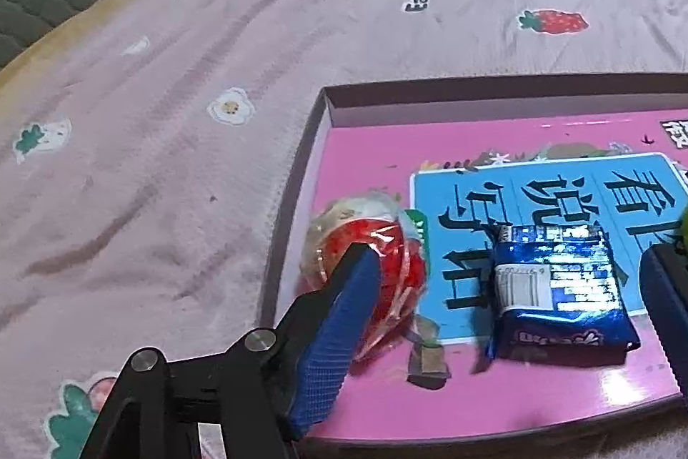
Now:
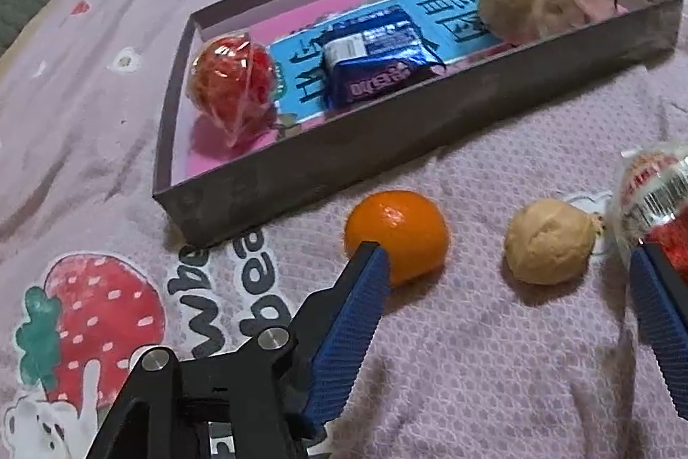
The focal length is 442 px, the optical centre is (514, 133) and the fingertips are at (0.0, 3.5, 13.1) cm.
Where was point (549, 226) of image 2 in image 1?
out of view
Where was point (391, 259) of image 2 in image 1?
out of view
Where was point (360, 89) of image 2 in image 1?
[531, 338]
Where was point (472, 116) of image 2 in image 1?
[650, 416]
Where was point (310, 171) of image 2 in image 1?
[449, 450]
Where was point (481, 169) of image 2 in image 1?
out of view
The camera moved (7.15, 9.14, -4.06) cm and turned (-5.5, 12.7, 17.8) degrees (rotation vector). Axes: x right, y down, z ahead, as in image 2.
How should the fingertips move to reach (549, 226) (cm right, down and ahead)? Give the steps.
In image 1: out of view, so can't triangulate
Depth by eye: about 15.1 cm
Right of the camera = (x - centre x) * depth / focal length = (549 - 514) * 15.1 / 442 = 1.2 cm
Down from the camera = (y - centre y) * depth / focal length = (226 - 133) * 15.1 / 442 = 3.2 cm
From the fingertips = (right, down, depth) - fingertips = (1.2, 3.2, 15.1) - (0.0, 3.5, 13.1) = (1.2, -0.3, 2.0) cm
Between the fingers? no
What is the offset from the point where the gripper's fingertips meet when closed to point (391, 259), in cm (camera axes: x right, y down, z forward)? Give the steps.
In image 1: out of view, so can't triangulate
Depth by eye: about 14.4 cm
Right of the camera: about -4.2 cm
Down from the camera: about 4.3 cm
From the fingertips = (right, down, depth) - fingertips = (-4.2, 4.3, 14.4) - (0.0, 3.5, 13.1) = (-4.2, 0.8, 1.3) cm
Between the fingers? maybe
